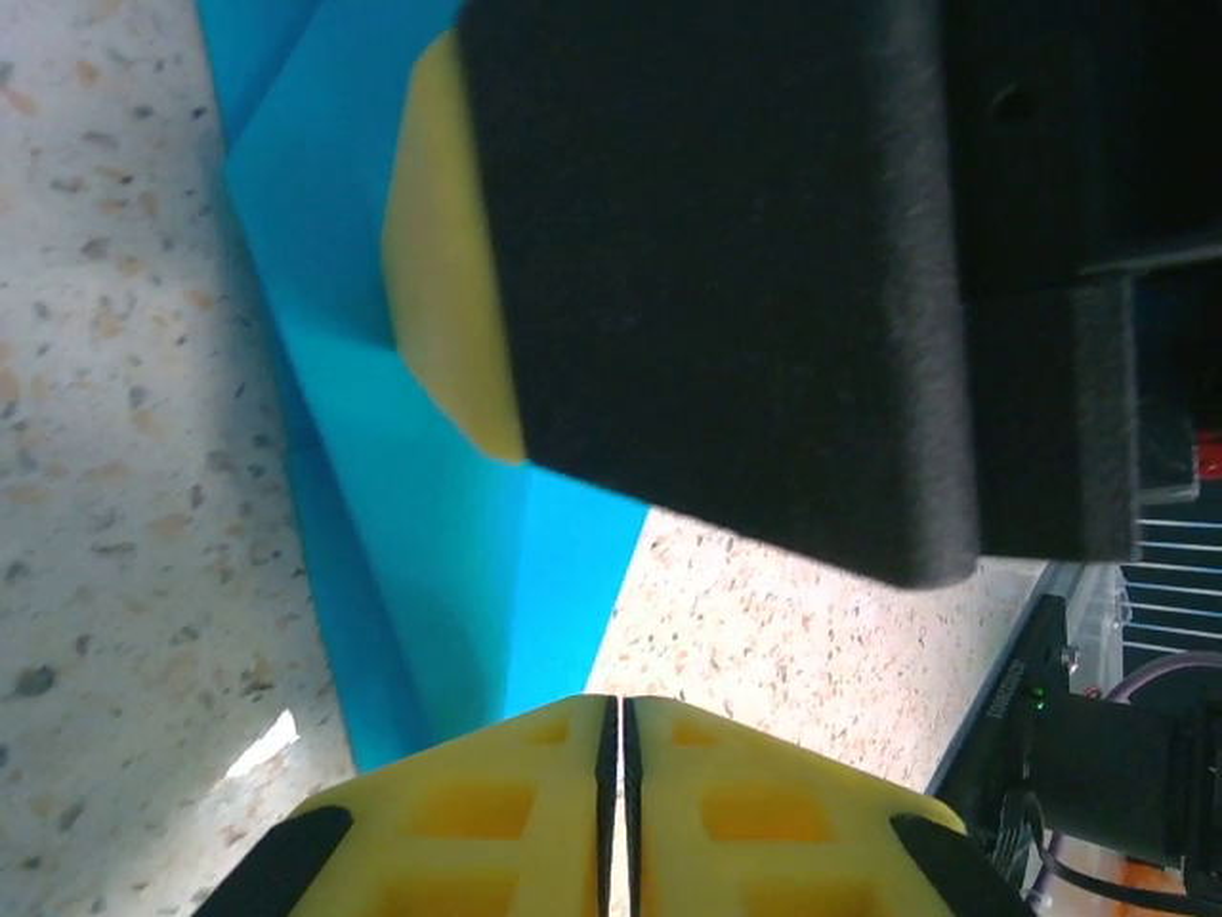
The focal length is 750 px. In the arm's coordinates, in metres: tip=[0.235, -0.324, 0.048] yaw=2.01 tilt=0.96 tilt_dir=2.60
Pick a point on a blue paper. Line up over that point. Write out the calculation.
Blue paper: at (516, 621)
Where the gripper would land: (464, 681)
Gap right in the picture ~ 0.011 m
Gap up in the picture ~ 0.008 m
Picture right, in the arm's axes = (cos(yaw), sin(yaw)) = (cos(2.01), sin(2.01)) = (-0.425, 0.905)
Picture up, in the arm's axes = (-sin(yaw), cos(yaw)) = (-0.905, -0.425)
Move = gap right * picture right + gap up * picture up = 0.011 * (-0.425, 0.905) + 0.008 * (-0.905, -0.425) = (-0.012, 0.007) m
Goal = tip + move = (0.235, -0.324) + (-0.012, 0.007) = (0.223, -0.317) m
Length of the move = sqrt((-0.012)**2 + 0.007**2) = 0.014 m
Lined up before moving (within 0.02 m)? 0.014 < 0.02, so yes
